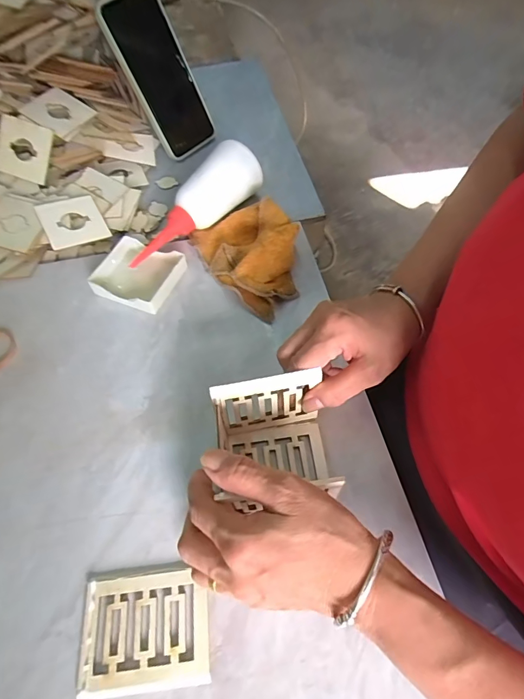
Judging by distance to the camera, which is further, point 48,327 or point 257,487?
point 48,327

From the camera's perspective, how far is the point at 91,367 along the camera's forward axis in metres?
0.382

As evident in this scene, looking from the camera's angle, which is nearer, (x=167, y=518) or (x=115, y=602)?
(x=115, y=602)

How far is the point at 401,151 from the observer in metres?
1.648

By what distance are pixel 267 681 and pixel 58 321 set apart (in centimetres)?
35.2

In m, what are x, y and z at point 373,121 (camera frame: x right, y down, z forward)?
(0.488, -0.994, 1.757)

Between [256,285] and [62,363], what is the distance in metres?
0.194

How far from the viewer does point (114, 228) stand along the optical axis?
0.476 meters

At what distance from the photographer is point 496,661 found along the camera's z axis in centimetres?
18.4

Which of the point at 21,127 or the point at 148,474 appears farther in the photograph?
the point at 21,127

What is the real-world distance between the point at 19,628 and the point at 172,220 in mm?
369

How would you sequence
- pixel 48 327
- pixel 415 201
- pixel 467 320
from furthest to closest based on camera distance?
pixel 415 201, pixel 48 327, pixel 467 320

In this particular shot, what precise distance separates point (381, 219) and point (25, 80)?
115.4cm

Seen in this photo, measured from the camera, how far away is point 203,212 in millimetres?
451

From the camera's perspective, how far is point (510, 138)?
0.306 meters

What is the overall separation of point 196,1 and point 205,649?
3.743 feet

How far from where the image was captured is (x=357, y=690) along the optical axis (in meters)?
0.252

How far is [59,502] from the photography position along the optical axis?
1.045 feet

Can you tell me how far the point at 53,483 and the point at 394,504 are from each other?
0.265m

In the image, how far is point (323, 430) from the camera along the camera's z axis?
0.338 meters

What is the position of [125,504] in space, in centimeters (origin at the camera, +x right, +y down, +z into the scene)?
(-10.4, 11.8, 31.5)

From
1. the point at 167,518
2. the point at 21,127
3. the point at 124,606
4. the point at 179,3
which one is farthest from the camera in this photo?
the point at 179,3

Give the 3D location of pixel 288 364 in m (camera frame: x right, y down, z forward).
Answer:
(0.020, 0.011, 0.308)
